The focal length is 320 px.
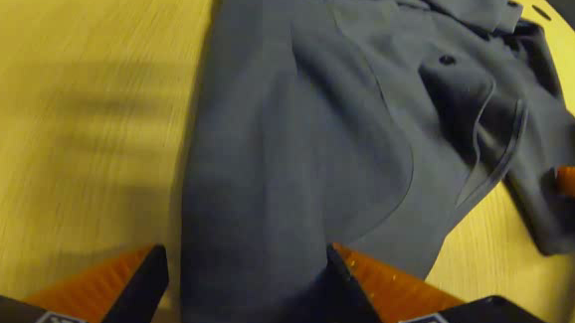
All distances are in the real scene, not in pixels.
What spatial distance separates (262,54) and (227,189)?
0.096 m

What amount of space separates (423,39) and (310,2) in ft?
0.349

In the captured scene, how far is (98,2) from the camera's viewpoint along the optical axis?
229 mm

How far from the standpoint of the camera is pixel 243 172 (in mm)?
144

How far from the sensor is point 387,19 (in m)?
0.253

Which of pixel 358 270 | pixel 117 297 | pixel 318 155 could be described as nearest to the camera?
pixel 117 297

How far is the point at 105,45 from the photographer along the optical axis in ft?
0.671

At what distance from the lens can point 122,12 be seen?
0.225 metres

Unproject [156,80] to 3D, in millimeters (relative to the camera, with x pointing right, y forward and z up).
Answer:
(-88, 196, 61)

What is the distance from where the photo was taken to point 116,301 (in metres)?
0.086

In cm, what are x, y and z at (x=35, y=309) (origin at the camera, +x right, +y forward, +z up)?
(-6.9, 6.1, -5.4)

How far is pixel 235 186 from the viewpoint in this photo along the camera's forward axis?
0.140 meters

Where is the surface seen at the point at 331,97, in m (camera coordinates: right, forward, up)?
(0.028, 0.189, 0.043)

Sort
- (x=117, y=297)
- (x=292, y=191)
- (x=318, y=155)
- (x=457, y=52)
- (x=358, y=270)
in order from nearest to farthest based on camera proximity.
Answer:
(x=117, y=297) → (x=358, y=270) → (x=292, y=191) → (x=318, y=155) → (x=457, y=52)

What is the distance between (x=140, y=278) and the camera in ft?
0.343

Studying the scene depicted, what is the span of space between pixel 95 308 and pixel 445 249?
180 mm

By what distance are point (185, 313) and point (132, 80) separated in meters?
0.169

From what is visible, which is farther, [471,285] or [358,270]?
[471,285]

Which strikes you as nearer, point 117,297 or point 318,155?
point 117,297

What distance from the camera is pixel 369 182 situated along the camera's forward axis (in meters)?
0.168

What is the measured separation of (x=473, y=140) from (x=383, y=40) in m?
0.114

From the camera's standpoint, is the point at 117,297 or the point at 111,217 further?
the point at 111,217

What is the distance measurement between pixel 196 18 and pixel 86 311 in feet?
0.816
